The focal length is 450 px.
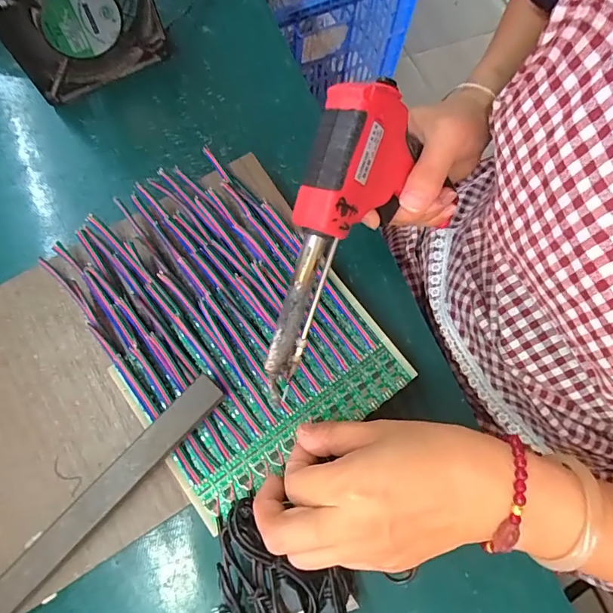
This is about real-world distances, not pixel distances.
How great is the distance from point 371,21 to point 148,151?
2.605ft

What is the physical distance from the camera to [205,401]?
28.0cm

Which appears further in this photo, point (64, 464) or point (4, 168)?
point (4, 168)

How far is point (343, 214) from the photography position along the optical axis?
0.247 m

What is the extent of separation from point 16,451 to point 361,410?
0.224 meters

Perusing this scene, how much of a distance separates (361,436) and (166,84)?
0.359 meters

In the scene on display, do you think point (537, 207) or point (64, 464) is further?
point (64, 464)

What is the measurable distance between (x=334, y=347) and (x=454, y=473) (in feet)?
0.372

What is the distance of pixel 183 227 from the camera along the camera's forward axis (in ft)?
1.050

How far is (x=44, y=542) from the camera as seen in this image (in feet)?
0.846

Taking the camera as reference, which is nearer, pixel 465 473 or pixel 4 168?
pixel 465 473

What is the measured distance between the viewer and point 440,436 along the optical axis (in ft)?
0.800

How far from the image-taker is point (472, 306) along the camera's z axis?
0.366 metres

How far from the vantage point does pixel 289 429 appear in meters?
0.293

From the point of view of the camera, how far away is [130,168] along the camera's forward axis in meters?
0.383

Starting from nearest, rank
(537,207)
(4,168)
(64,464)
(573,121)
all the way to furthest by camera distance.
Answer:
1. (573,121)
2. (537,207)
3. (64,464)
4. (4,168)

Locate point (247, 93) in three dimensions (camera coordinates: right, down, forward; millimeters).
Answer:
(-54, -195, 408)

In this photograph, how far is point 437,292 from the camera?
40.8cm

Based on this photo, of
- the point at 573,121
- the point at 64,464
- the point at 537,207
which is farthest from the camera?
the point at 64,464

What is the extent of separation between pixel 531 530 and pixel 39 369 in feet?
1.041

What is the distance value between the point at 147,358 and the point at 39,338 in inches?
3.16

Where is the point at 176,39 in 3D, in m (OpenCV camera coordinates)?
(-0.121, -0.247, 0.412)

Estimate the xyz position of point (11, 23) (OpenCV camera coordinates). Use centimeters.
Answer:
(-23.6, -22.7, 35.7)
